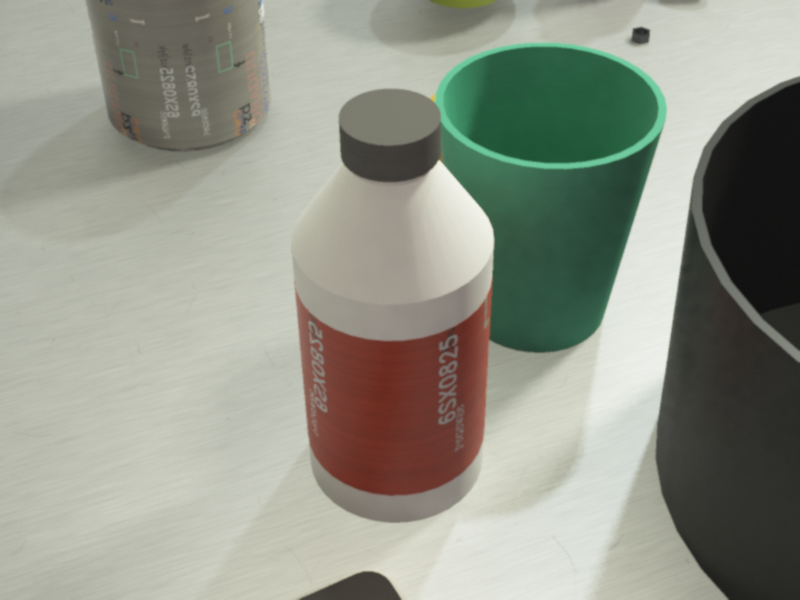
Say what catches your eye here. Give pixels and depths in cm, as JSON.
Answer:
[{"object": "cup", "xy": [551, 204], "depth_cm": 43.8}]

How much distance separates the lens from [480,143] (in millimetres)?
500

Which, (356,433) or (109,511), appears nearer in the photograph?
(356,433)

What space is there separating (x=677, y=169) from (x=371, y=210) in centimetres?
27.0

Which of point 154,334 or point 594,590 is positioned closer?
point 594,590

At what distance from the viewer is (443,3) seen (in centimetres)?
69.5

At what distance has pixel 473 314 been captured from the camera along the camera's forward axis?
38.8cm

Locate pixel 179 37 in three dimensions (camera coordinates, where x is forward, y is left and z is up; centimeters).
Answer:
(56.1, 10.0, 11.8)

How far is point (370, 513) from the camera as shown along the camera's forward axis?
437 millimetres

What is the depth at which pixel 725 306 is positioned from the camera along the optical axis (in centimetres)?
35.8

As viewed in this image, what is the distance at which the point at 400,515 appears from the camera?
1.428ft

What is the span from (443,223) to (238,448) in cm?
14.3

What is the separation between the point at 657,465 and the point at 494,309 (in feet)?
0.288

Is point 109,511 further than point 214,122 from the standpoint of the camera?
No

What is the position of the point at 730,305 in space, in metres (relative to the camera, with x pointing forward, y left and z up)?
(0.355, -0.094, -0.002)

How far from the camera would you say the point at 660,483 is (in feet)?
1.471

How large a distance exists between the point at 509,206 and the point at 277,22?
0.307m

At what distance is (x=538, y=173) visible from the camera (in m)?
0.428
